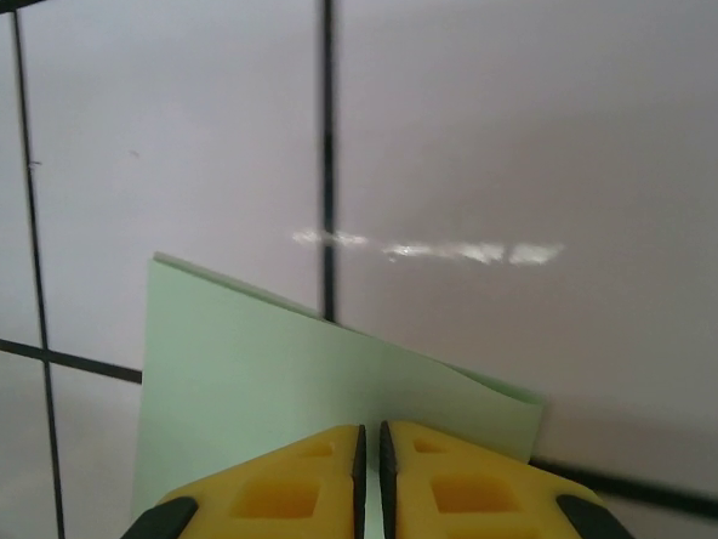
> What distance separates the surface at 485,378 from the camera? Tell me briefly.
Maybe 8.4 cm.
> Need the closer of the surface at 420,406 and the surface at 115,293 to the camera. Tell me briefly.
The surface at 420,406.
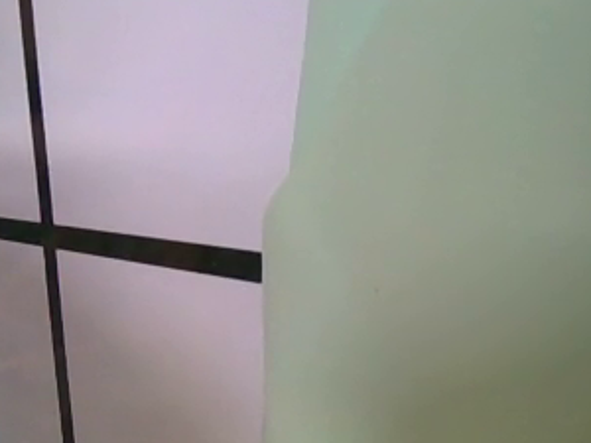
> What distance separates the surface at 28,6 from the camera? Tell me briefly.
Maybe 12.8 cm.
> Need the closer of the surface at 286,282 and the surface at 148,329 to the camera. Tell me briefly.
The surface at 286,282.
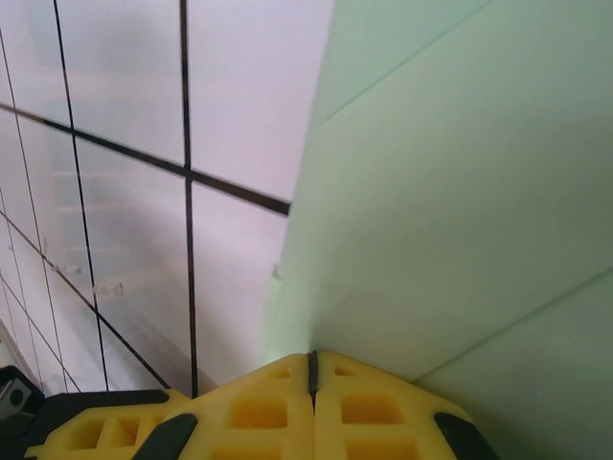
> What distance separates the surface at 102,22 from the camera? Tell me briefly.
Maybe 13.4 cm.
> Need the closer of the surface at 182,69 and the surface at 208,425 to the camera. Tell me briefly.
The surface at 208,425.
